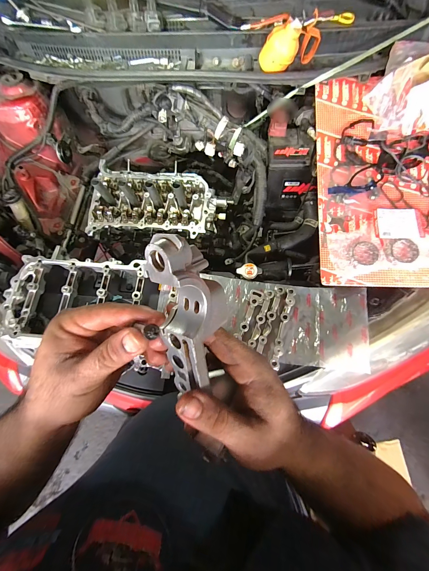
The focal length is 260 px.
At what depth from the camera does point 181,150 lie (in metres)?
1.040

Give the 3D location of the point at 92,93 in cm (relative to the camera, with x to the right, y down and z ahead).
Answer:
(-45.3, -71.5, 94.6)

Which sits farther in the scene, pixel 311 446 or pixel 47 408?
pixel 311 446

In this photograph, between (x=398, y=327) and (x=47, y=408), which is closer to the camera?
(x=47, y=408)

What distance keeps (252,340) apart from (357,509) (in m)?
0.347

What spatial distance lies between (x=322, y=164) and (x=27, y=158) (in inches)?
37.54

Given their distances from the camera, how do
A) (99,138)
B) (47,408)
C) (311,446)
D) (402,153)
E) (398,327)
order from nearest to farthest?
(47,408)
(311,446)
(398,327)
(402,153)
(99,138)

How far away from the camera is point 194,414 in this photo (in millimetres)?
162

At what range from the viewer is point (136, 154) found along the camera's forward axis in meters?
1.113

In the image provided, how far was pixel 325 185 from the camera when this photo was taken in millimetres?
597

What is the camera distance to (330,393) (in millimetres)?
592

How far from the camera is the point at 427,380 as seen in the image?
130.0 cm

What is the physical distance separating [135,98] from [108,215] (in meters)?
0.463

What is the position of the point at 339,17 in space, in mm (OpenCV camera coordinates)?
(307, -660, 627)

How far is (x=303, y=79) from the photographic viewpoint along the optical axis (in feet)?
2.027

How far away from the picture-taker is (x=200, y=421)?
163 mm

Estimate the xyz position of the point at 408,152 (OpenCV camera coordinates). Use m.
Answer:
(0.452, -0.311, 0.595)

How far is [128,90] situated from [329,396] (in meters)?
1.156

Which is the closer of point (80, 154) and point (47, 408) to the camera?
point (47, 408)

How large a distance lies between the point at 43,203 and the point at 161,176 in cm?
44.8

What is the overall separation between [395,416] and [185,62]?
5.497ft

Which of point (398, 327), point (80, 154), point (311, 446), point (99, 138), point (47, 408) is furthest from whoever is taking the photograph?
point (99, 138)

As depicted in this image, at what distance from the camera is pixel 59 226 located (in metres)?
0.949
